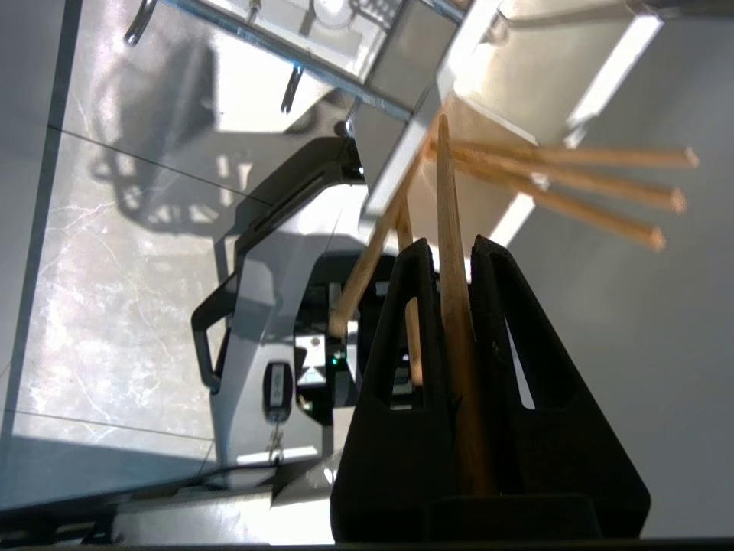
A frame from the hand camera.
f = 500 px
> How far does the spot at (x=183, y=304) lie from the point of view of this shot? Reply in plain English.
In camera coordinates, the spot at (x=183, y=304) has a depth of 931 millimetres.
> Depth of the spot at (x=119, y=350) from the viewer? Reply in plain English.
The spot at (x=119, y=350) is at a depth of 969 millimetres.
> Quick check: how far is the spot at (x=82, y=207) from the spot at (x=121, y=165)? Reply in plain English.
distance from the spot at (x=82, y=207) to the spot at (x=121, y=165) is roughly 97 millimetres
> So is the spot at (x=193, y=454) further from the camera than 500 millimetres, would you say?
yes
